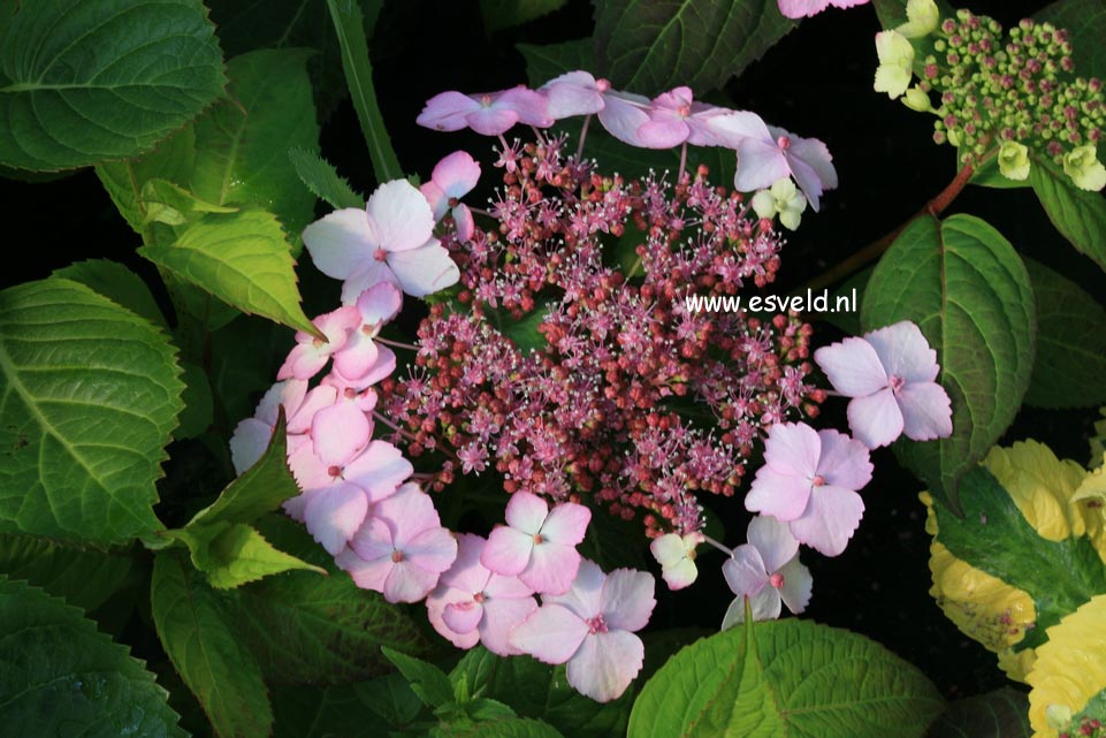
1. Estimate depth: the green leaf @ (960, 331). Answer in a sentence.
The green leaf @ (960, 331) lies at roughly 16.3 in from the camera.
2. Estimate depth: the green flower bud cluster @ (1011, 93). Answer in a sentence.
The green flower bud cluster @ (1011, 93) lies at roughly 16.1 in from the camera.
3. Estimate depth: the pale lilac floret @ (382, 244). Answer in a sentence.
The pale lilac floret @ (382, 244) lies at roughly 16.0 in from the camera.
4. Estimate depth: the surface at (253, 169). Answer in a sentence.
The surface at (253, 169) lies at roughly 17.0 in from the camera.
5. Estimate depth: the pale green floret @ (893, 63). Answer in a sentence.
The pale green floret @ (893, 63) lies at roughly 16.6 in from the camera.
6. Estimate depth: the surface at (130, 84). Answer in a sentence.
The surface at (130, 84) lies at roughly 15.6 in from the camera.
